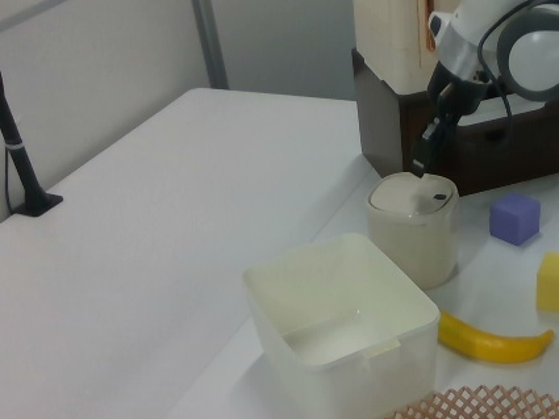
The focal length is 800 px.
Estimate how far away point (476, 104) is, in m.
1.064
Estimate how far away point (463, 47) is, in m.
0.994
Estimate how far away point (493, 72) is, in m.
1.020
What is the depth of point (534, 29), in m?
0.873
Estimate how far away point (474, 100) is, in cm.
105.3
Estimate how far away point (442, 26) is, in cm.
103.8
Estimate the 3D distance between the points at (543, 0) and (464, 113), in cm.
18.8
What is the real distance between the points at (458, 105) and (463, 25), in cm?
10.8
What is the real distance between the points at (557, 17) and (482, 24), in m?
0.129
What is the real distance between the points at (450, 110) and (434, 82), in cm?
4.3
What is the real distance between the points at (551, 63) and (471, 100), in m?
0.190
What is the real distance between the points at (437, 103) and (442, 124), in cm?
2.9
